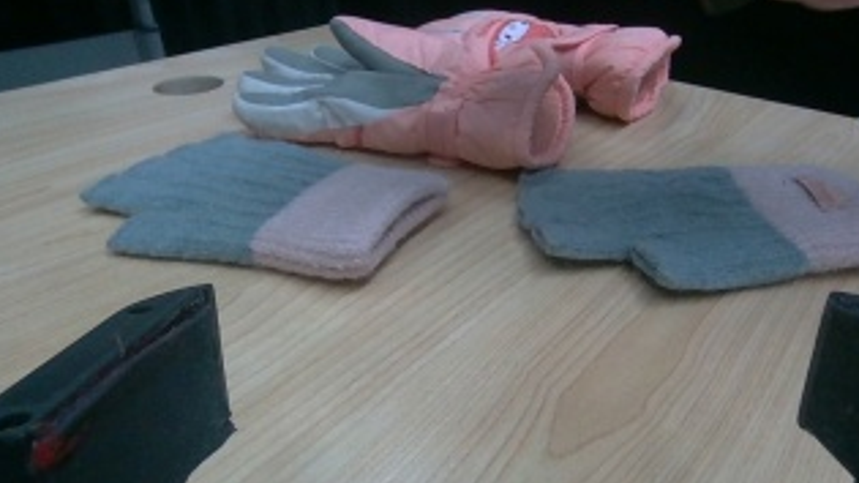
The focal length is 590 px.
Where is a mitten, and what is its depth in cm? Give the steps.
Position in the image: (246, 200)
Endpoints: (97, 184), (422, 223)
Apparent span = √((422 - 97)² + (223 - 184)²) = 327 px
Physical span ≈ 15.6 cm
Depth = focal length · physical span / apparent span = 590 · 15.6 / 327 = 28.1 cm
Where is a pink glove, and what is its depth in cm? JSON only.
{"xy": [612, 58], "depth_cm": 35.5}
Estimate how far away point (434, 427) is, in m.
0.171
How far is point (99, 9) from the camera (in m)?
1.416
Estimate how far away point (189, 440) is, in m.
0.082
